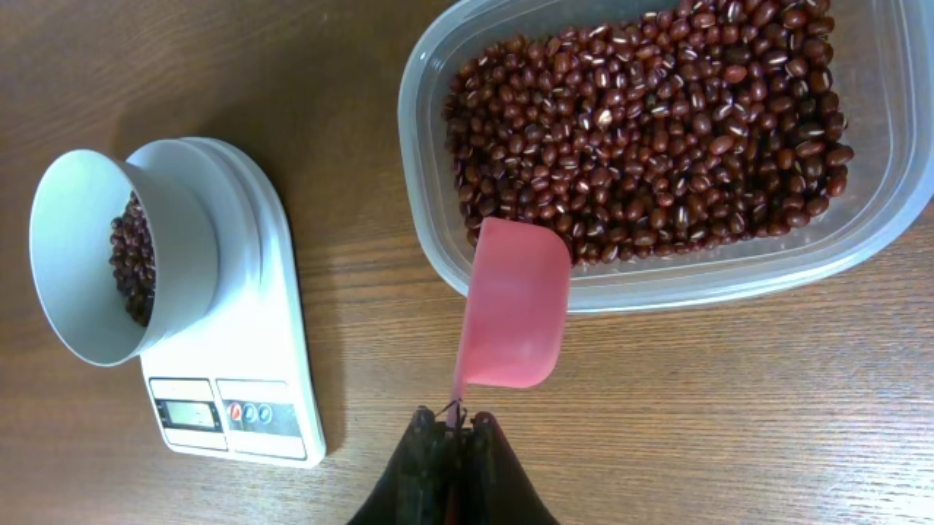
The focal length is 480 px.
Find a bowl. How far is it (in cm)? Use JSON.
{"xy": [89, 183], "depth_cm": 28.2}
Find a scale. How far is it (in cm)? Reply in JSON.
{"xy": [225, 372], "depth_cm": 31.4}
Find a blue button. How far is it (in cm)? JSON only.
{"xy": [248, 407], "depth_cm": 31.3}
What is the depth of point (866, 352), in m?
0.189
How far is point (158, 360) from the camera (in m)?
0.343
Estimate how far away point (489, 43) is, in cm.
18.3
